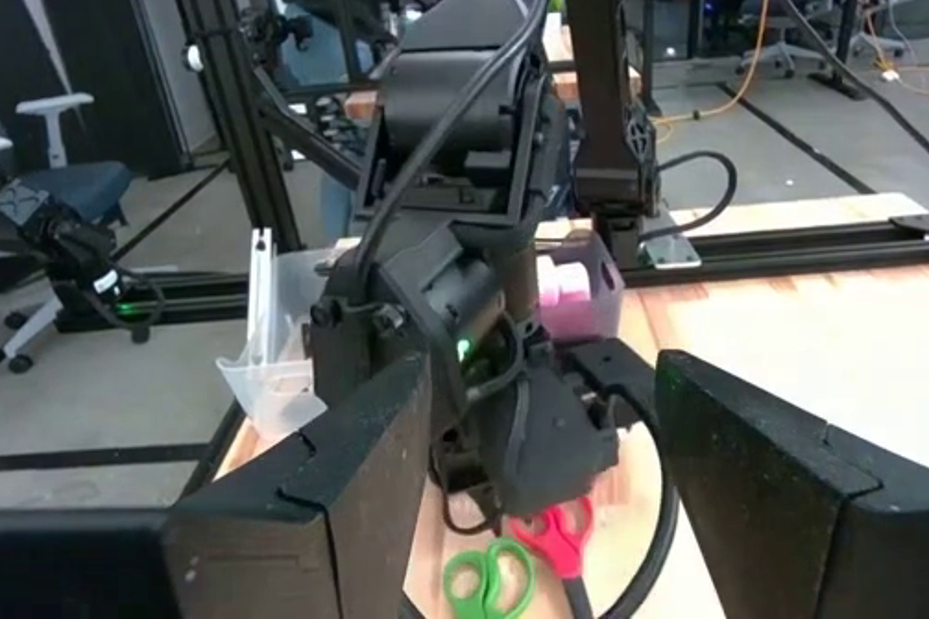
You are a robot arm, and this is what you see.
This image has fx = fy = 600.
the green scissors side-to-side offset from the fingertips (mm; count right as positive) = -28
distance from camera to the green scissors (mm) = 385
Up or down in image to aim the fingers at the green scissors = down
